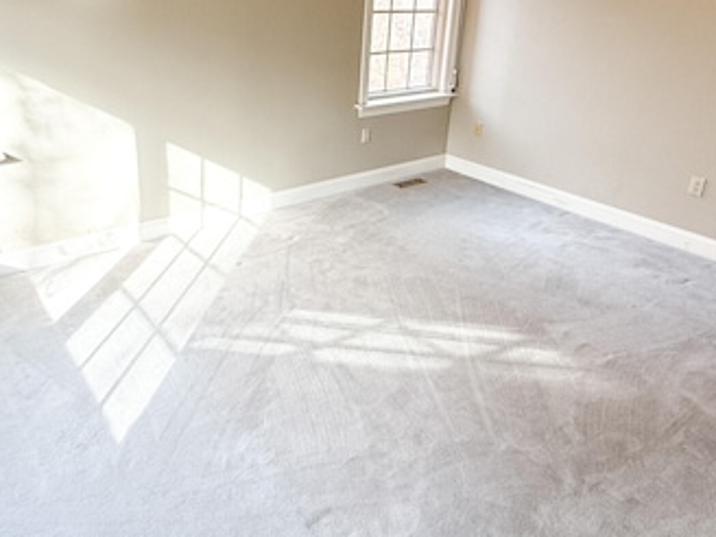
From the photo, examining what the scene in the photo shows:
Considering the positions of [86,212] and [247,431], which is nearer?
[247,431]

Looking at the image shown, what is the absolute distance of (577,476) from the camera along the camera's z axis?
1960 millimetres

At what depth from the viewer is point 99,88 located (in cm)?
254

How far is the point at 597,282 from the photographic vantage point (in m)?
3.12

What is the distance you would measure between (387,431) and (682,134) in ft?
8.54

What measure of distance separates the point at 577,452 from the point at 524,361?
472 mm

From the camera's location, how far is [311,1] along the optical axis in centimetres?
318

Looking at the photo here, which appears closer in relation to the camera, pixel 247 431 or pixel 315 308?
pixel 247 431

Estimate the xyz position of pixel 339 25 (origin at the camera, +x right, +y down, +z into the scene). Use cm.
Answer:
(-13, -164, 340)

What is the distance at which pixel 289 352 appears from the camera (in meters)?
2.36

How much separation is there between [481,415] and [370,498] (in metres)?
0.56

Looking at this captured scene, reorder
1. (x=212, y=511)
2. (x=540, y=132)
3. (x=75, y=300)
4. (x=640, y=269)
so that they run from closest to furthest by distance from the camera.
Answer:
(x=212, y=511), (x=75, y=300), (x=640, y=269), (x=540, y=132)

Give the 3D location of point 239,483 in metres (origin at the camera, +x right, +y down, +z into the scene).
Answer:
(-0.38, 0.64, 1.79)

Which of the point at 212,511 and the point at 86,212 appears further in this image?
the point at 86,212

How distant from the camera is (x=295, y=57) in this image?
3287 millimetres

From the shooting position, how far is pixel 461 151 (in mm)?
4534

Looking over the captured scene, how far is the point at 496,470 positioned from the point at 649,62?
2674mm

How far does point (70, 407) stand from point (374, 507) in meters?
1.11

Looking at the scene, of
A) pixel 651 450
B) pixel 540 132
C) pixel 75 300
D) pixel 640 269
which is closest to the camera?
pixel 651 450

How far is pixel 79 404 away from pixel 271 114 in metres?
2.08

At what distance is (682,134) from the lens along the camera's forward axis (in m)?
3.34

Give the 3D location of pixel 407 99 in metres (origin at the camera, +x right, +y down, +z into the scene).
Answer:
(0.36, -1.32, 4.04)

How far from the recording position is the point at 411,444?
2004 millimetres
